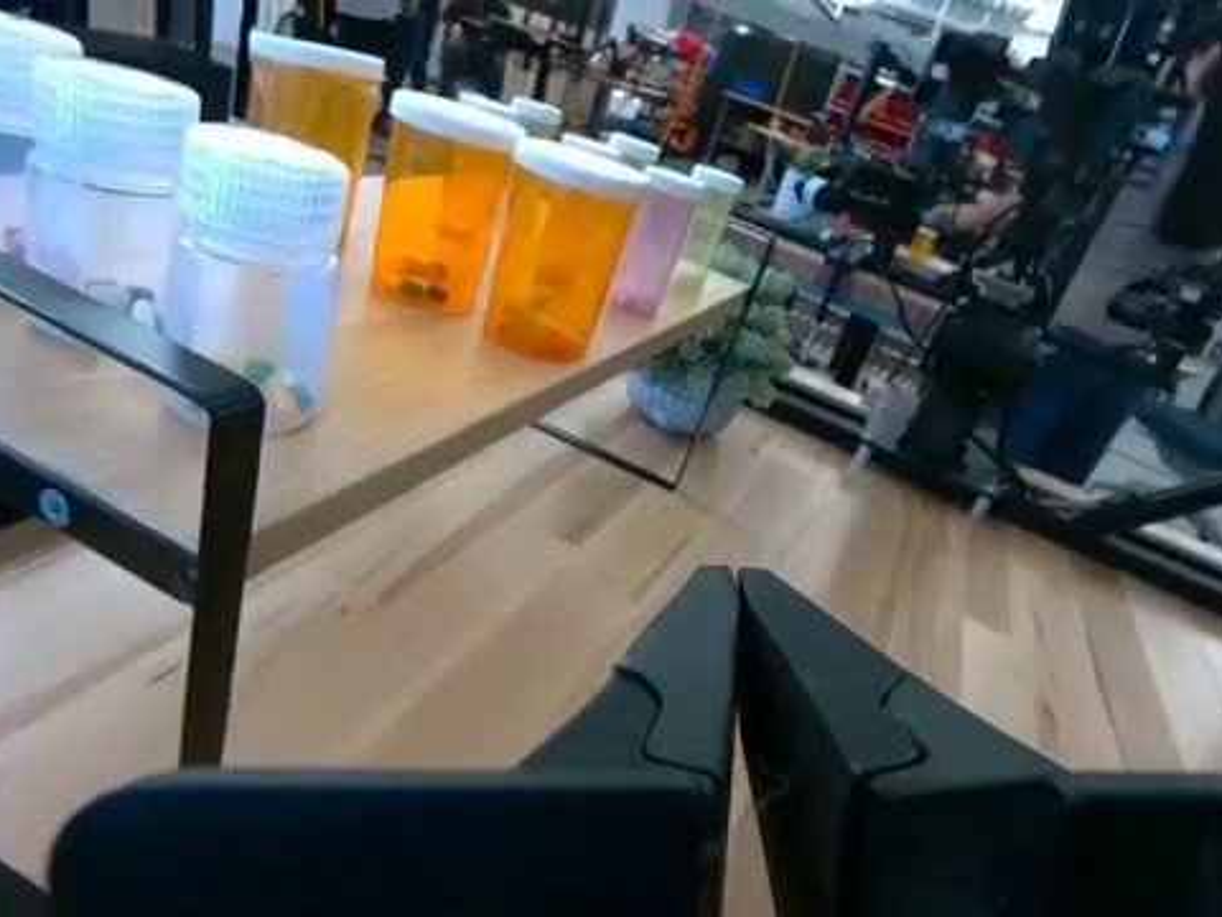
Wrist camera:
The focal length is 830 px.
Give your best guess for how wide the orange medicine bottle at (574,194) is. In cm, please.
3.7 cm
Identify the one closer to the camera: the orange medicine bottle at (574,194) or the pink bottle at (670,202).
the orange medicine bottle
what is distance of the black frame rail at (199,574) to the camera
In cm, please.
15.1 cm
